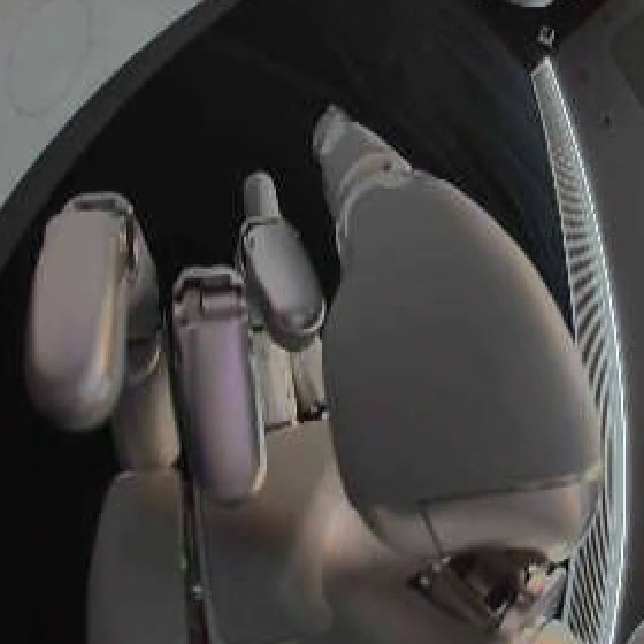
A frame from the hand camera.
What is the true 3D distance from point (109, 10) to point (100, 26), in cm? Best guess: 1 centimetre.
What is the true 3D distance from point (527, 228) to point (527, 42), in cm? Best guess: 199 centimetres.
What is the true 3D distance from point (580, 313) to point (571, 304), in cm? Best guess: 8 centimetres.
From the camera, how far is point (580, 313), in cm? 122 centimetres, roughly.
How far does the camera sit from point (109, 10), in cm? Somewhere near 13 centimetres.
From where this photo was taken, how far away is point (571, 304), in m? About 1.29 metres from the camera.
